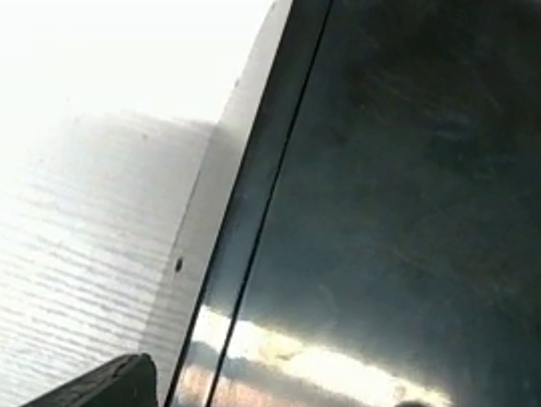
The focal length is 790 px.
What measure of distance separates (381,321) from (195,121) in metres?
0.226

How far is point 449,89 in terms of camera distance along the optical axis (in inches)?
7.61

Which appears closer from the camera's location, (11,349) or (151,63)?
(11,349)

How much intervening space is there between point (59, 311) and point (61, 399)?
0.223m

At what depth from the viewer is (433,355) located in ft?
0.561

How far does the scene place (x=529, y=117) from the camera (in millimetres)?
197

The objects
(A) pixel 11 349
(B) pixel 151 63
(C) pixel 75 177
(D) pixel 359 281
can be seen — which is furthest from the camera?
(B) pixel 151 63

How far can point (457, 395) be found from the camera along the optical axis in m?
0.169

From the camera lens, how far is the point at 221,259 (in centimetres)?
16.6

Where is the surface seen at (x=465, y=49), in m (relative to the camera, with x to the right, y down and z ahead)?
(0.049, -0.039, 0.199)

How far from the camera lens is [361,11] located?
0.194 m

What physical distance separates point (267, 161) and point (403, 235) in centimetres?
3.5

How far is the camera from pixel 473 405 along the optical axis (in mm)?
169

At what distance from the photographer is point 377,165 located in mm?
181

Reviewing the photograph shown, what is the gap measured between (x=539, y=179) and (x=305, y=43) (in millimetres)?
66

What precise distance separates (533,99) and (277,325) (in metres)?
0.092

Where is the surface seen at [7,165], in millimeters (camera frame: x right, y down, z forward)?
(-108, -15, 352)

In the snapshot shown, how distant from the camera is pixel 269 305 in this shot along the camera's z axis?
16.5 centimetres

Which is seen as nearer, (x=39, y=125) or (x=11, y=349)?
(x=11, y=349)

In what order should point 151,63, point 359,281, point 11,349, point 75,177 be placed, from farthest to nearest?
point 151,63 → point 75,177 → point 11,349 → point 359,281

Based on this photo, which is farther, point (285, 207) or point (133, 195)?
point (133, 195)

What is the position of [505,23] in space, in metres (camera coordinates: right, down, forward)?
(0.062, -0.047, 0.205)
